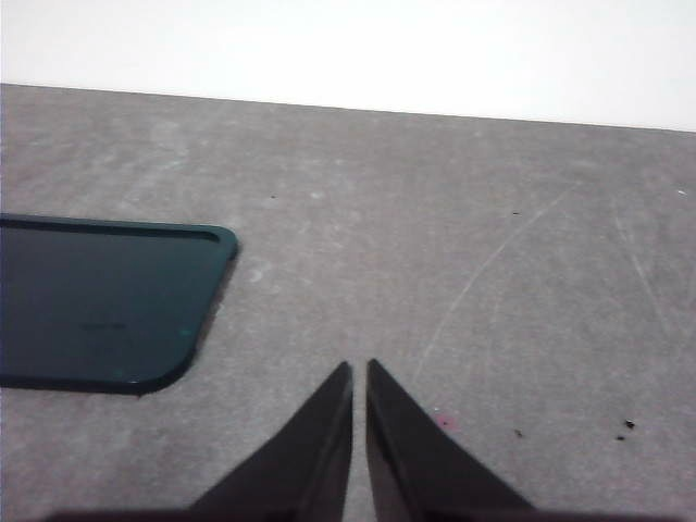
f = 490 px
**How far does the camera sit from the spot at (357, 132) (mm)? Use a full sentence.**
The depth of the spot at (357, 132) is 608 mm.

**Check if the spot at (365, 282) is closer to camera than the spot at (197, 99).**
yes

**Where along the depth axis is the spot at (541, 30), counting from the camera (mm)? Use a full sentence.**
Looking through the camera, the spot at (541, 30) is about 620 mm away.

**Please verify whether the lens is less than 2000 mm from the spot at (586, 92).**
yes

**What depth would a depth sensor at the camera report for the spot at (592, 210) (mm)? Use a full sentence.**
Measured from the camera, the spot at (592, 210) is 467 mm away.

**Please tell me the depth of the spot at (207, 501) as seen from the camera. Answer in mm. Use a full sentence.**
The range from the camera to the spot at (207, 501) is 69 mm.

